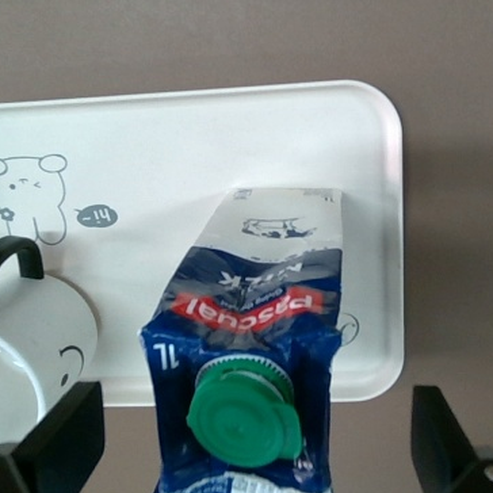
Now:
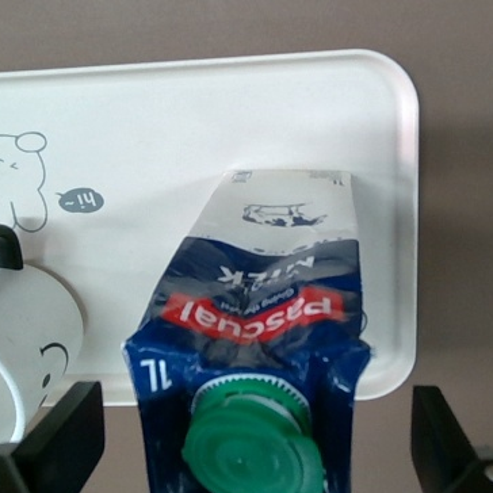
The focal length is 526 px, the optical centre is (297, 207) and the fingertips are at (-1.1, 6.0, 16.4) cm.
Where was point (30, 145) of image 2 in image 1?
[52, 166]
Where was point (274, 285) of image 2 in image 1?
[266, 286]
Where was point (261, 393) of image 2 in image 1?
[251, 370]
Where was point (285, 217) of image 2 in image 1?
[279, 230]
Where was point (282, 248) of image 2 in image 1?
[276, 256]
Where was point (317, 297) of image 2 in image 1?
[301, 294]
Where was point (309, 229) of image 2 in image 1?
[300, 240]
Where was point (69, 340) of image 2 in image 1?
[85, 344]
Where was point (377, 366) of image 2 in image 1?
[368, 369]
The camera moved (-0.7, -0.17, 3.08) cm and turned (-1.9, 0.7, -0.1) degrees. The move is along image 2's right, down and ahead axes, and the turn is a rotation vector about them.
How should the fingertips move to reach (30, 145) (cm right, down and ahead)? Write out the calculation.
Match in image 1: (52, 166)
Lens distortion: small
Corrected for the turn = (52, 166) rotated by (1.9, -0.7, 0.1) degrees = (43, 148)
Shift in x = 43 - 30 = 13 px
Pixels from centre = 43 - 297 = -254 px
Depth = (focal length · move right - pixels from centre · move ahead) / shift = (526 · (-0.7) - (-254) · 3.08) / 13 = (-368.2 - (-782.32)) / 13 = 414.12 / 13 = 31.9 cm
Right of the camera ≈ -16.4 cm
Down from the camera ≈ -3.8 cm
From the fingertips = (right, down, depth) - fingertips = (-16.4, -3.8, 31.9) - (-1.1, 6.0, 16.4) = (-15.3, -9.8, 15.5) cm
Would the fingertips close on that exact spot? no
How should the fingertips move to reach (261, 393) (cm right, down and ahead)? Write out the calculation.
Match in image 1: (251, 370)
Lens distortion: small
Corrected for the turn = (251, 370) rotated by (1.9, -0.7, 0.1) degrees = (245, 351)
Shift in y = 351 - 393 = -42 px
Pixels from centre = 351 - 207 = 144 px
Depth = (focal length · move down - pixels from centre · move ahead) / shift = (526 · (-0.17) - 144 · 3.08) / (-42) = (-89.42 - 443.52) / (-42) = -532.94 / (-42) = 12.7 cm
Right of the camera = (x - centre x) · depth / focal length = (261 - 297) · 12.7 / 526 = -0.9 cm
Down from the camera = (y - centre y) · depth / focal length = (393 - 207) · 12.7 / 526 = 4.5 cm
From the fingertips = (right, down, depth) - fingertips = (-0.9, 4.5, 12.7) - (-1.1, 6.0, 16.4) = (0.2, -1.5, -3.7) cm
Would the fingertips close on that exact spot? no
